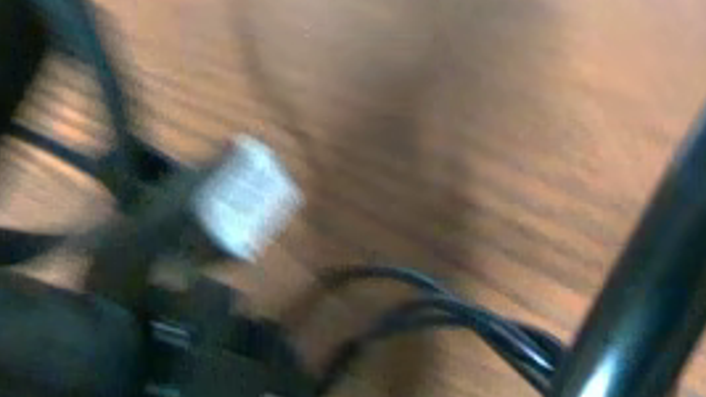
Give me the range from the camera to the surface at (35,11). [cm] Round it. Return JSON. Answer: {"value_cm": 21}
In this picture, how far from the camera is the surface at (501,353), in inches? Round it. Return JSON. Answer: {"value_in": 12}
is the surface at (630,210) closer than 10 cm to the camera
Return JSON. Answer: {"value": false}
